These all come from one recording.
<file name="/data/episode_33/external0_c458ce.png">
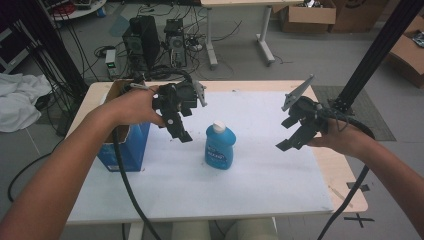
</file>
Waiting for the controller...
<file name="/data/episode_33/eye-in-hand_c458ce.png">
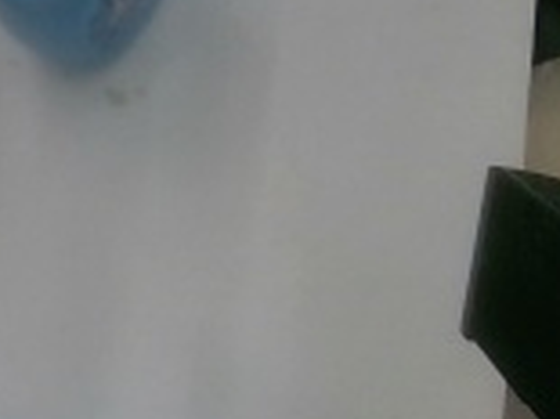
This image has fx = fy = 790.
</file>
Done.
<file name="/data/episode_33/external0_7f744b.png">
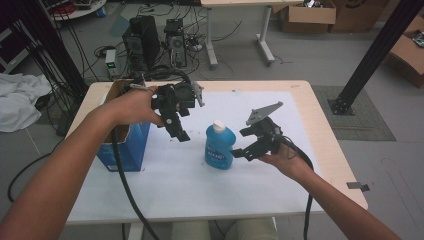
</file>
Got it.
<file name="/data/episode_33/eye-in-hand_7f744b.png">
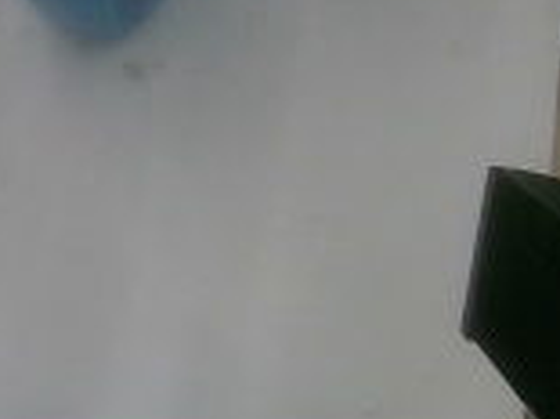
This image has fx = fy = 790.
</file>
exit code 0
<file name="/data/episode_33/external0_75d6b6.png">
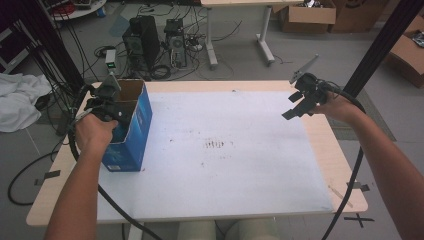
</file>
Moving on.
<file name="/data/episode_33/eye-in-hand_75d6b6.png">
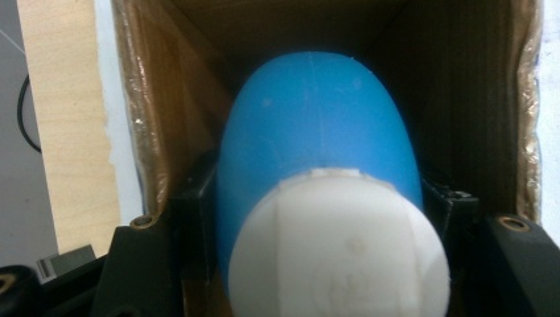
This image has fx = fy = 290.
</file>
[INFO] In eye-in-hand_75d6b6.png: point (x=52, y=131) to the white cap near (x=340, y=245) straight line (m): 0.312
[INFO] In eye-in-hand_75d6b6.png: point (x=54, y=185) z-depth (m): 0.269
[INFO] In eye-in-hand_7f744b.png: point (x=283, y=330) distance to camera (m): 0.318
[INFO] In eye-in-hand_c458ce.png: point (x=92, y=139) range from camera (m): 0.306
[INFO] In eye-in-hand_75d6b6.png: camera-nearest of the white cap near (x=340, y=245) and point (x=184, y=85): white cap near (x=340, y=245)
